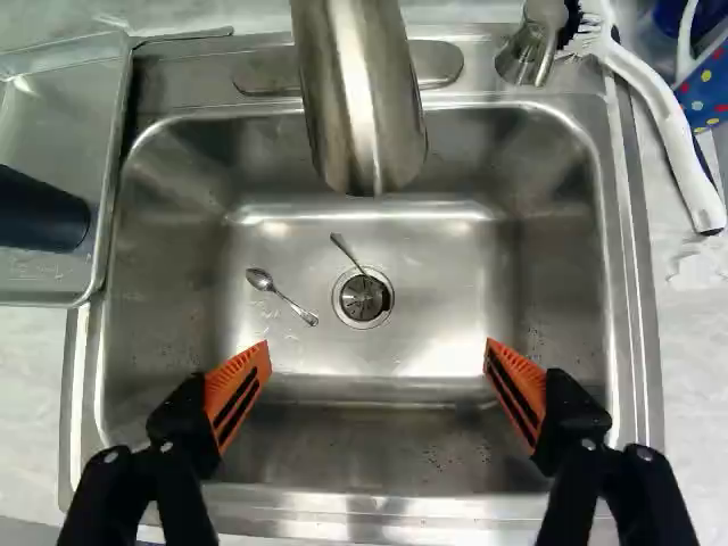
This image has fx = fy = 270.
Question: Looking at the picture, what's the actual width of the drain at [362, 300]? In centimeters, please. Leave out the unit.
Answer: 11.3

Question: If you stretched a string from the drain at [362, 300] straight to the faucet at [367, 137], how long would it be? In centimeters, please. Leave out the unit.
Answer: 41.2

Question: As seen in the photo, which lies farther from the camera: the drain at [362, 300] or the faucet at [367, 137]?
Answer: drain

